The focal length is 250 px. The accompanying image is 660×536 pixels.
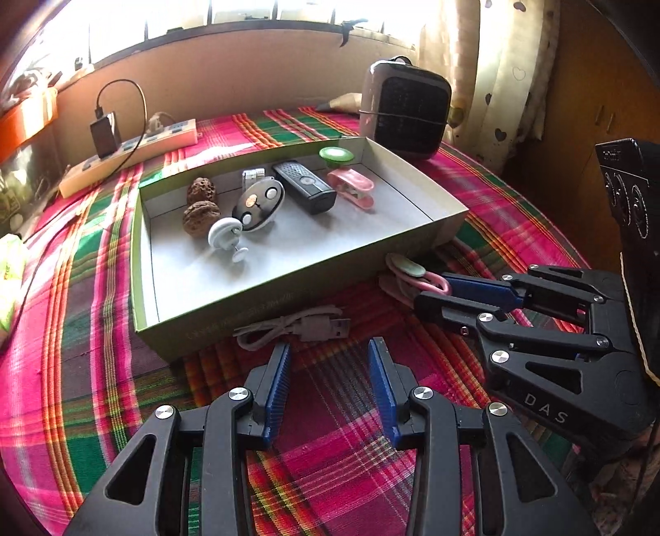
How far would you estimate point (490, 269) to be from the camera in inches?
7.52

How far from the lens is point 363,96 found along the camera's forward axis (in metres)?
0.248

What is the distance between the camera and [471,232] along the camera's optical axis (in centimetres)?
22.1

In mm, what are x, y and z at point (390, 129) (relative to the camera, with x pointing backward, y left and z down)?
(-263, -74, -183)

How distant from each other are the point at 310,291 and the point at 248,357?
0.049 m

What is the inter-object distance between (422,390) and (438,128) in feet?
1.042

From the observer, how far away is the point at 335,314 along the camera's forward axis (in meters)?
0.139

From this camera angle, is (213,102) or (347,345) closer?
(347,345)

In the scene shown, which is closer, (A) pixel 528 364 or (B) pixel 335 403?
(A) pixel 528 364

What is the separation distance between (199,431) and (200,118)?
0.577 metres

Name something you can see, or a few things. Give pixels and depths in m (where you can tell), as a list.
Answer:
- coiled grey USB cable (297, 327)
- curtain (495, 74)
- box (215, 325): 0.113 m
- black remote (305, 185): 0.191 m

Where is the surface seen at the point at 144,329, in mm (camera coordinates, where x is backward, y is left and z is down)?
(-88, 81, 22)

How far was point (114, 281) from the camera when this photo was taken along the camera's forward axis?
14.2 centimetres

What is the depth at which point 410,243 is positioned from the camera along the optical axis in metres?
0.163

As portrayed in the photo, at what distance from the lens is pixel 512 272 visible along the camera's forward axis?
19.4cm

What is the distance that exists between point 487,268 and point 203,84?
23.12 inches

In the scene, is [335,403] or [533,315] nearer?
[335,403]

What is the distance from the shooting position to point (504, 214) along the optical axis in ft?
0.857
